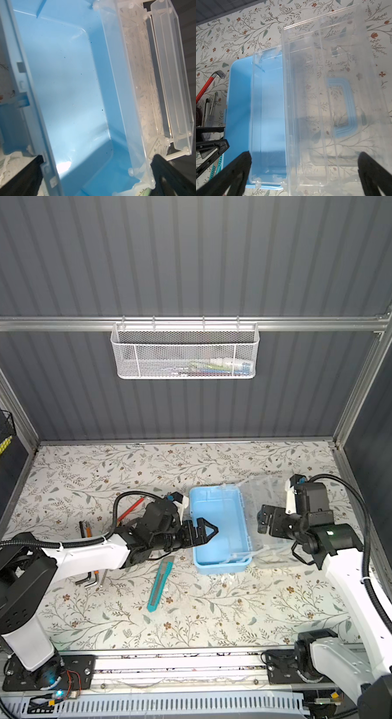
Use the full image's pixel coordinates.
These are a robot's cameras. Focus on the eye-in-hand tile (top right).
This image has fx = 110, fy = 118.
Q: side-to-side offset of the light-blue arched handle located at <350, 108> from fingertips
In inches, please. Just the number. Use signs: + is left.
A: -4.3
Q: Still short of the light-blue arched handle located at <350, 108> after the jaws advance 8.6 inches straight ahead?
A: No
